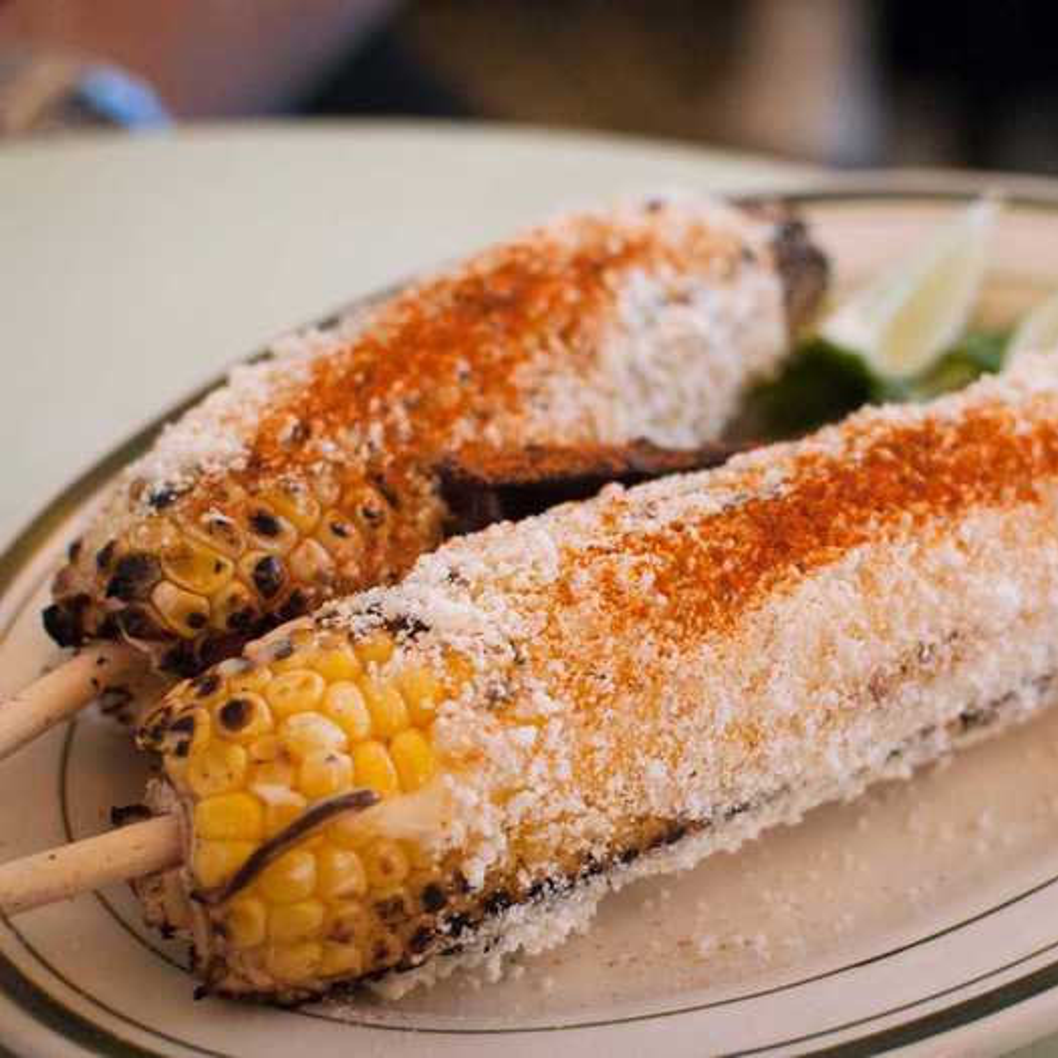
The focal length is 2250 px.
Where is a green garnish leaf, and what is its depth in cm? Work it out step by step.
Pixel: (811, 391)
Edges: (744, 420), (867, 367)
Span in pixels = sqrt((867 - 744)**2 + (420 - 367)**2) = 134 px
Physical span ~ 2.6 cm
Distance from the camera = focal length * physical span / span in pixels = 2250 * 2.6 / 134 = 43.7 cm
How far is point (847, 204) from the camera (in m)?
0.503
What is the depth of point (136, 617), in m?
0.356
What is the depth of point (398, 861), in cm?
32.6
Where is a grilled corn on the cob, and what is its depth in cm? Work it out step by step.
Pixel: (438, 416)
Edges: (45, 615), (807, 240)
Span in pixels = sqrt((807 - 45)**2 + (615 - 240)**2) = 849 px
Physical span ~ 14.7 cm
Distance from the camera = focal length * physical span / span in pixels = 2250 * 14.7 / 849 = 39.0 cm
